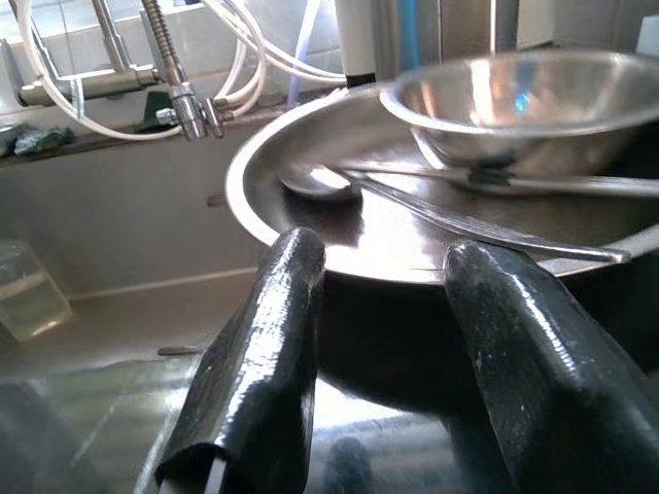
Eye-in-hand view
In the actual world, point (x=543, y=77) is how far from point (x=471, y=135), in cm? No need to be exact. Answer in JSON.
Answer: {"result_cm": 8}
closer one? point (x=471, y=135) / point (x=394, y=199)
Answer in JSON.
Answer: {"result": "point (x=471, y=135)"}
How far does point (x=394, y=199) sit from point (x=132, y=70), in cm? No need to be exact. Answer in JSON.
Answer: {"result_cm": 46}
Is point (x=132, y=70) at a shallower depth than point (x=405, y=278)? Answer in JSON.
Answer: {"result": false}
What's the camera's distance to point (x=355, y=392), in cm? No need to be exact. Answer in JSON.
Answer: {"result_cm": 12}
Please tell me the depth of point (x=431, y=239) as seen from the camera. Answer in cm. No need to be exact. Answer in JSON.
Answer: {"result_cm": 18}
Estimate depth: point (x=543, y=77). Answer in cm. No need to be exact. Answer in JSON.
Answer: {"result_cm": 21}
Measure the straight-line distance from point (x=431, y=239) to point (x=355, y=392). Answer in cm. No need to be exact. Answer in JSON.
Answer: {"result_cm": 8}
